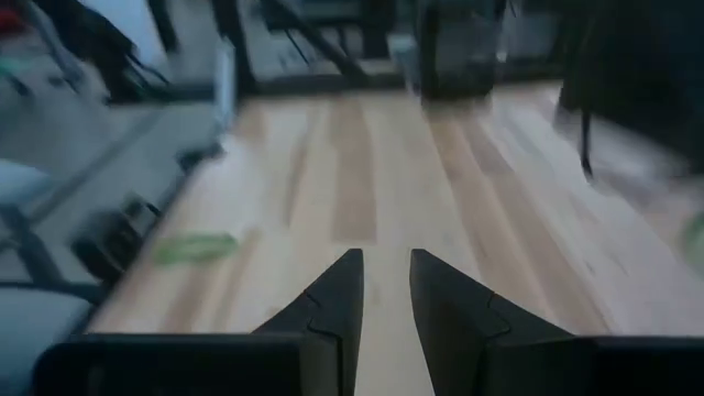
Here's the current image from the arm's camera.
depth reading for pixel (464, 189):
16.2 in.
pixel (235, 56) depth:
24.8 in.
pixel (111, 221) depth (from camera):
12.3 in.
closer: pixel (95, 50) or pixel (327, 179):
Pixel (327, 179).
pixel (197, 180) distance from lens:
18.0 in.
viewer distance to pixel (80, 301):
12.1 in.
